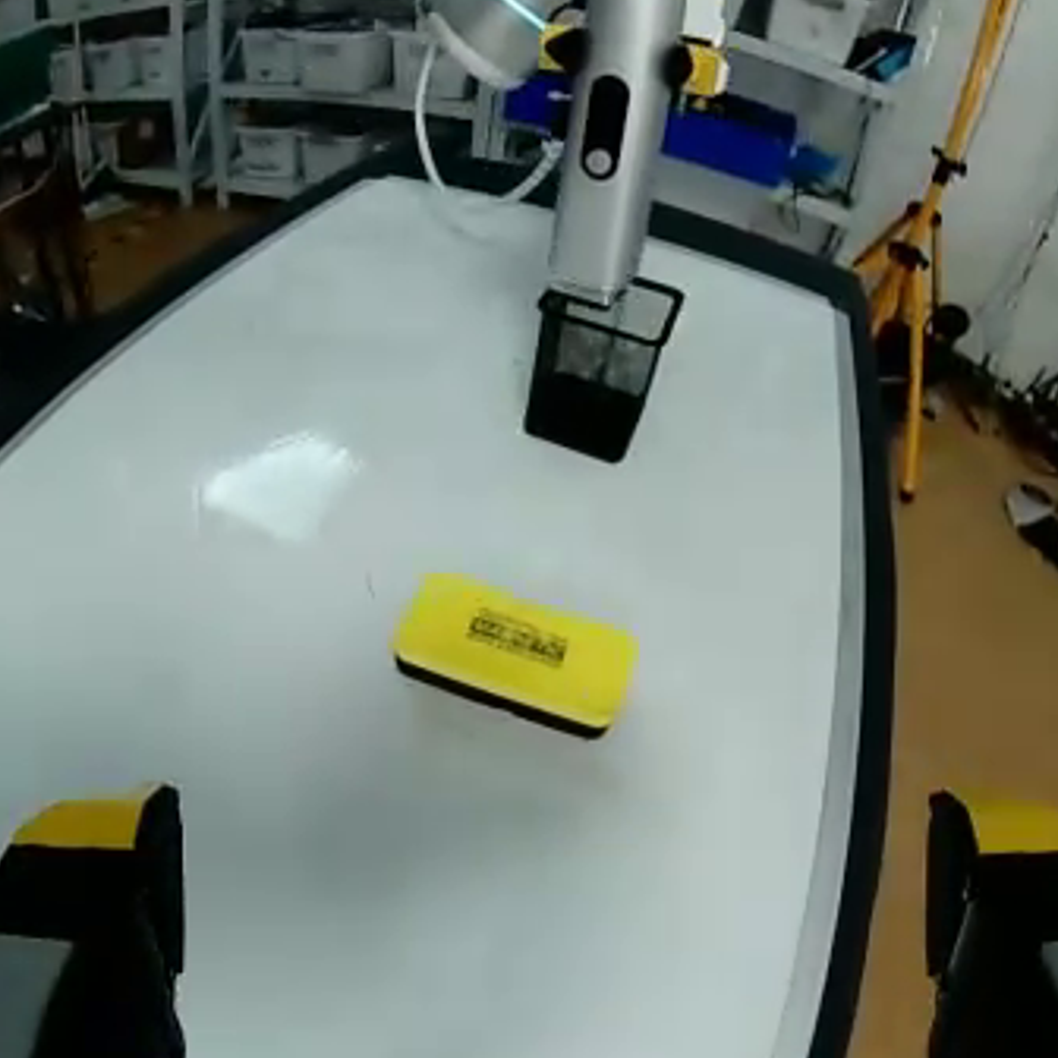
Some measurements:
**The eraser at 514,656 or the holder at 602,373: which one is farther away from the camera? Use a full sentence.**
Of the two, the eraser at 514,656 and the holder at 602,373, the farther is the holder.

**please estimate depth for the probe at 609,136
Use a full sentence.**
The estimated depth of the probe at 609,136 from the camera is 29.5cm.

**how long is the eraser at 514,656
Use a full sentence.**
The span of the eraser at 514,656 along its longest direction is 11.0cm.

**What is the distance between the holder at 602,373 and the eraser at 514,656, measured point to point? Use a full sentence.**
The distance separating the holder at 602,373 and the eraser at 514,656 is roughly 18.3cm.

